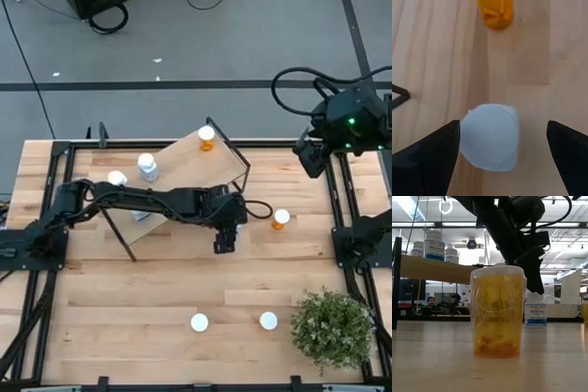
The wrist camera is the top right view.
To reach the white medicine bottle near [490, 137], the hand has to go left.
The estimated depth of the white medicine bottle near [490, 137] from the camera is 11 cm.
